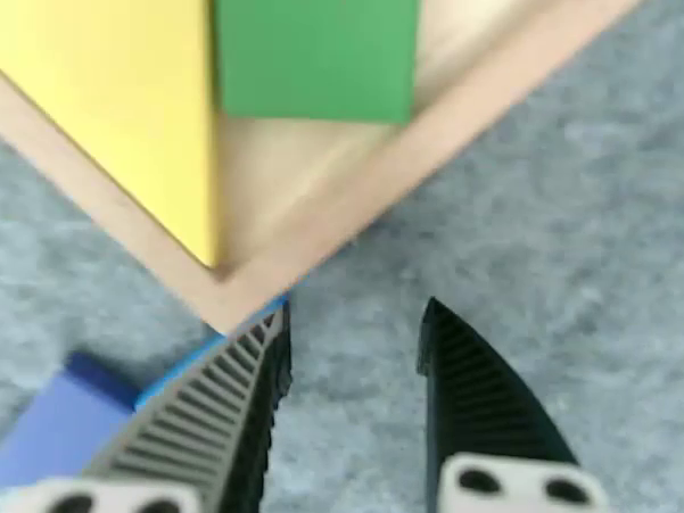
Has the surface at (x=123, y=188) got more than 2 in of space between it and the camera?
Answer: Yes.
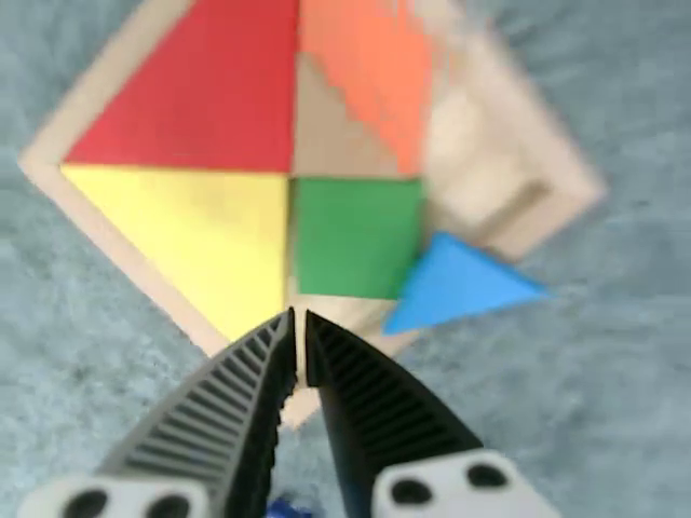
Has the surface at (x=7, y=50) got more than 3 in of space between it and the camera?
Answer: Yes.
